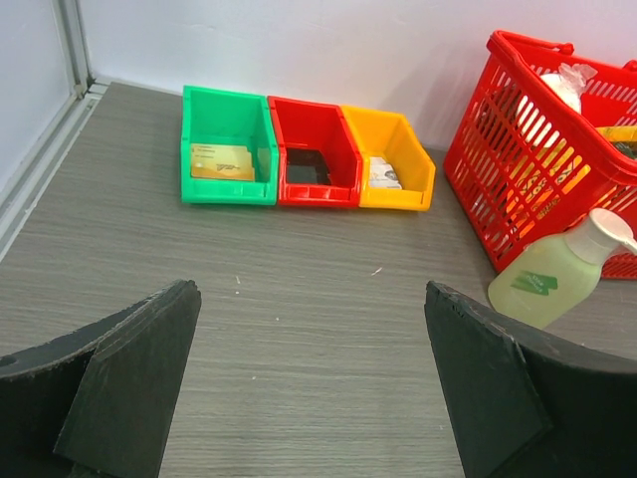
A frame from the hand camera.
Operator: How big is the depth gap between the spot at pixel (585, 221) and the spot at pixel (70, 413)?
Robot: 347 mm
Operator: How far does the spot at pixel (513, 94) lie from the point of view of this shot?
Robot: 534 mm
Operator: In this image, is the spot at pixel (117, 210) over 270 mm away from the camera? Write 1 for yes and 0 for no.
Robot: 1
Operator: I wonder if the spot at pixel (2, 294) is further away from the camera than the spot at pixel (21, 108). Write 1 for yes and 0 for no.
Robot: 0
